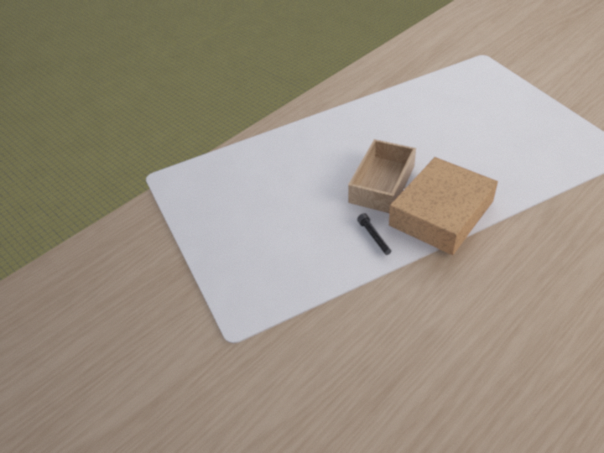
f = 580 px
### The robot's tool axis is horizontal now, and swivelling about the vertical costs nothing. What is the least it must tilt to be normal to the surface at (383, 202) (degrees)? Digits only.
0

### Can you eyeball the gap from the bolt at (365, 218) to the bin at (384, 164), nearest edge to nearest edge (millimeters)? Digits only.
17

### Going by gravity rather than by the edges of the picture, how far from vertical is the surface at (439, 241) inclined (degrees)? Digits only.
0

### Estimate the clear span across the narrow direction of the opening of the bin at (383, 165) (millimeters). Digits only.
44

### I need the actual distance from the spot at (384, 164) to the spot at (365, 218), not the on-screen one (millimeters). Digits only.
98

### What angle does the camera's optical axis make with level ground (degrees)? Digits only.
46

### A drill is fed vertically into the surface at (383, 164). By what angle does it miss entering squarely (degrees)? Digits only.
1

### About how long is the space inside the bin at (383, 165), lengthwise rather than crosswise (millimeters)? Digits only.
77

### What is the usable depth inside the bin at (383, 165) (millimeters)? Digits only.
24

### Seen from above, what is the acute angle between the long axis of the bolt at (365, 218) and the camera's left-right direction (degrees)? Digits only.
66

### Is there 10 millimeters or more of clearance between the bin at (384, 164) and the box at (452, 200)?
No.

